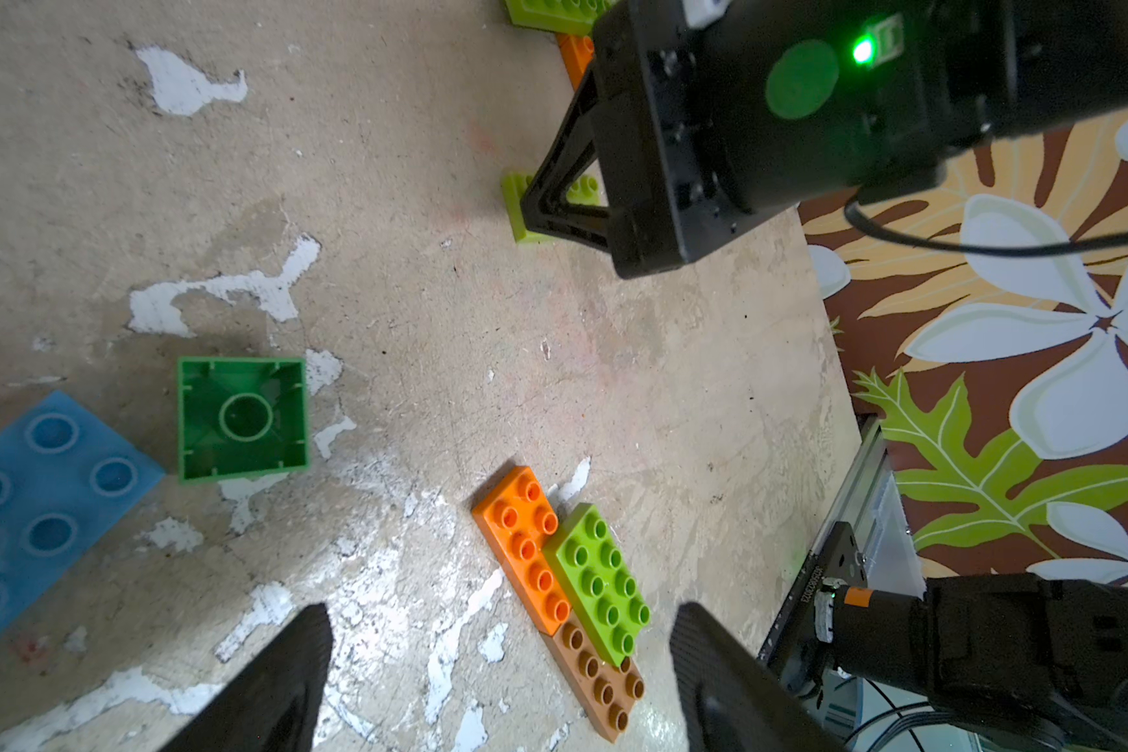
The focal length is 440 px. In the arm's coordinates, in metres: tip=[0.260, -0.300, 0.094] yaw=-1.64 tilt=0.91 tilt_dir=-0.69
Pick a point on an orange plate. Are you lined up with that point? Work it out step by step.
Orange plate: pixel (521, 546)
Where the gripper would land, going straight down: (373, 574)
Offset right in the picture ≈ 0.058 m
Offset up in the picture ≈ 0.006 m
Picture right, in the arm's axes = (cos(yaw), sin(yaw)) = (cos(-1.64), sin(-1.64)) = (-0.069, -0.998)
Picture up, in the arm's axes = (-sin(yaw), cos(yaw)) = (0.998, -0.069)
Move = offset right × picture right + offset up × picture up = 0.058 × (-0.069, -0.998) + 0.006 × (0.998, -0.069) = (0.002, -0.058) m
Target = tip + move = (0.260, -0.300) + (0.002, -0.058) = (0.262, -0.358) m
Distance to move = √(0.002² + (-0.058)²) = 0.058 m
Lined up (within 0.02 m)? 0.058 ≥ 0.02, so no
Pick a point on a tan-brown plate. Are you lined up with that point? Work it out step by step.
Tan-brown plate: pixel (606, 687)
Where the gripper would land, going straight down: (373, 574)
Offset right in the picture ≈ 0.110 m
Offset up in the picture ≈ -0.056 m
Picture right, in the arm's axes = (cos(yaw), sin(yaw)) = (cos(-1.64), sin(-1.64)) = (-0.069, -0.998)
Picture up, in the arm's axes = (-sin(yaw), cos(yaw)) = (0.998, -0.069)
Move = offset right × picture right + offset up × picture up = 0.110 × (-0.069, -0.998) + (-0.056) × (0.998, -0.069) = (-0.063, -0.106) m
Target = tip + move = (0.260, -0.300) + (-0.063, -0.106) = (0.197, -0.406) m
Distance to move = √((-0.063)² + (-0.106)²) = 0.123 m
Lined up (within 0.02 m)? 0.123 ≥ 0.02, so no
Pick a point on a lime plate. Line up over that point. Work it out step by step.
Lime plate: pixel (598, 580)
Where the gripper would land, going straight down: (373, 574)
Offset right in the picture ≈ 0.097 m
Offset up in the picture ≈ -0.009 m
Picture right, in the arm's axes = (cos(yaw), sin(yaw)) = (cos(-1.64), sin(-1.64)) = (-0.069, -0.998)
Picture up, in the arm's axes = (-sin(yaw), cos(yaw)) = (0.998, -0.069)
Move = offset right × picture right + offset up × picture up = 0.097 × (-0.069, -0.998) + (-0.009) × (0.998, -0.069) = (-0.016, -0.096) m
Target = tip + move = (0.260, -0.300) + (-0.016, -0.096) = (0.244, -0.396) m
Distance to move = √((-0.016)² + (-0.096)²) = 0.097 m
Lined up already (within 0.02 m)? 0.097 ≥ 0.02, so no
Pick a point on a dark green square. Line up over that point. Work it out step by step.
Dark green square: pixel (242, 417)
Where the gripper would land, going straight down: (373, 574)
Offset right in the picture ≈ -0.049 m
Offset up in the picture ≈ 0.047 m
Picture right, in the arm's axes = (cos(yaw), sin(yaw)) = (cos(-1.64), sin(-1.64)) = (-0.069, -0.998)
Picture up, in the arm's axes = (-sin(yaw), cos(yaw)) = (0.998, -0.069)
Move = offset right × picture right + offset up × picture up = -0.049 × (-0.069, -0.998) + 0.047 × (0.998, -0.069) = (0.050, 0.046) m
Target = tip + move = (0.260, -0.300) + (0.050, 0.046) = (0.310, -0.254) m
Distance to move = √(0.050² + 0.046²) = 0.068 m
Lined up already (within 0.02 m)? 0.068 ≥ 0.02, so no
